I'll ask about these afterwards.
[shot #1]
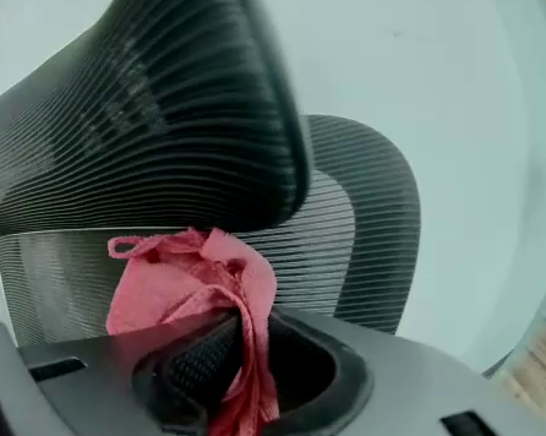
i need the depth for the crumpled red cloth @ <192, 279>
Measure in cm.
10.1

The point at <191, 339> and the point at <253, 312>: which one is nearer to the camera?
point at <191, 339>

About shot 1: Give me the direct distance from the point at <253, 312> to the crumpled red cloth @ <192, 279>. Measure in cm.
4.0

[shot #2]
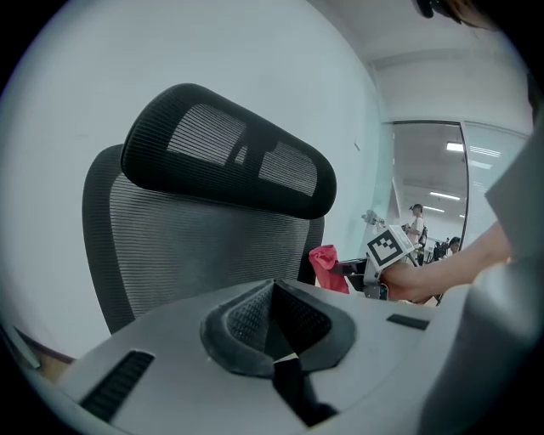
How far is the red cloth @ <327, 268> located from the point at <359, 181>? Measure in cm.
66.6

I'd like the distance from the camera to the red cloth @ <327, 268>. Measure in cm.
30.0

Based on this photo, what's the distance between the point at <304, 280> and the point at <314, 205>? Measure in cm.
23.2

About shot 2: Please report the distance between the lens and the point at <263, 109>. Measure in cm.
30.1

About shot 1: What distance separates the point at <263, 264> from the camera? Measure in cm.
10.0

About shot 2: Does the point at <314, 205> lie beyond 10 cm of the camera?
yes

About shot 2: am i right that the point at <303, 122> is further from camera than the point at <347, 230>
no

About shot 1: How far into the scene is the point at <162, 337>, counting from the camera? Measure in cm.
6.0

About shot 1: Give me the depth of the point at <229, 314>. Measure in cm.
8.9

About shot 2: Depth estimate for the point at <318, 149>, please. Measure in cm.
45.0

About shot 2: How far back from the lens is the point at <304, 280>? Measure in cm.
35.1

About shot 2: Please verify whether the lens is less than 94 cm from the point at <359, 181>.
yes

